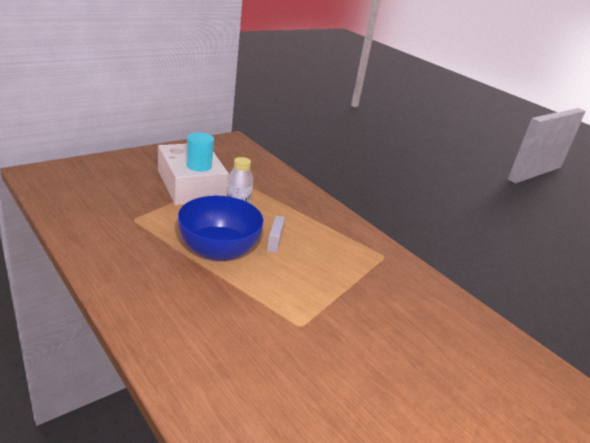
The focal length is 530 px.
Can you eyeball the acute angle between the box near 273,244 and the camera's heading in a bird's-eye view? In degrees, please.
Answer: Approximately 2 degrees
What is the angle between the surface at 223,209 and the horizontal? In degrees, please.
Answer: Approximately 72 degrees
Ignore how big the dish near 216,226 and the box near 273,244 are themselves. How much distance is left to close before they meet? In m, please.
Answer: Approximately 0.015 m
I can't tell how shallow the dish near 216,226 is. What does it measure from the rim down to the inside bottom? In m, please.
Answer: Approximately 0.053 m
